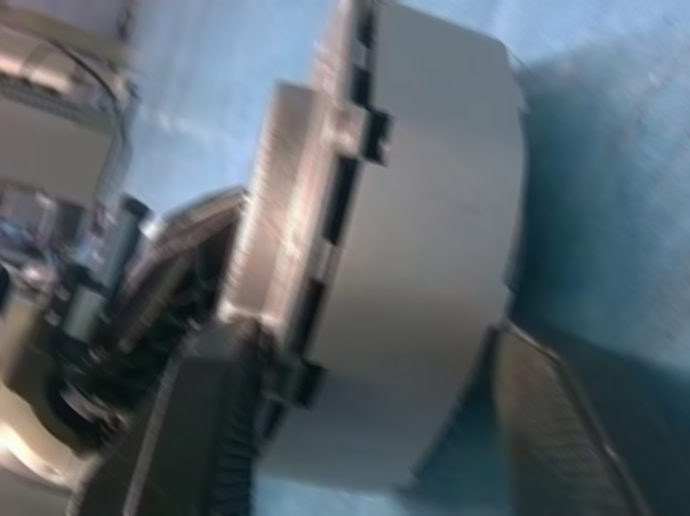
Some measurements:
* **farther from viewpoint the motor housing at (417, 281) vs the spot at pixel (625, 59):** the spot at pixel (625, 59)
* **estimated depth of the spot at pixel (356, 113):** 9.1 centimeters
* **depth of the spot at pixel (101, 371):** 18.1 centimeters
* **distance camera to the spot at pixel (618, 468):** 6.4 centimeters
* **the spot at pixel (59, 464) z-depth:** 19.1 centimeters
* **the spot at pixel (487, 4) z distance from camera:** 15.4 centimeters
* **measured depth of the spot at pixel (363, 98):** 10.0 centimeters
